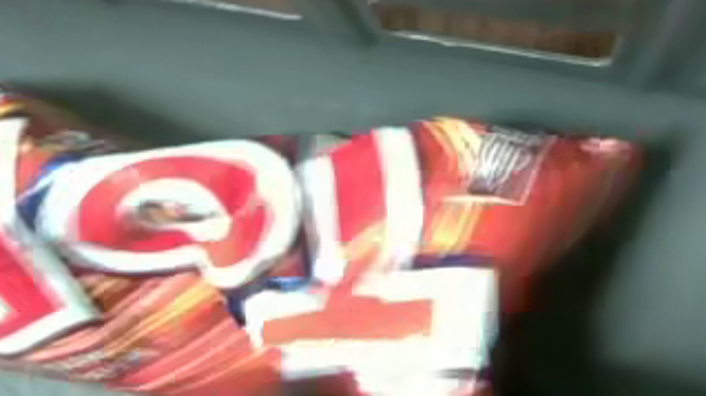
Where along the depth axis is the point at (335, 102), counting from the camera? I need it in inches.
4.1 in
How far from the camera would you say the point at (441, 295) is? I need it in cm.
7.9 cm
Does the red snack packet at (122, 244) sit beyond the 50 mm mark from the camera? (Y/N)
Y
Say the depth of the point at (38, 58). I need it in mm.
115 mm
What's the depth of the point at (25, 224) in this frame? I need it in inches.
3.4 in
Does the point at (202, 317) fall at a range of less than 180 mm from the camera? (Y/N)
Y
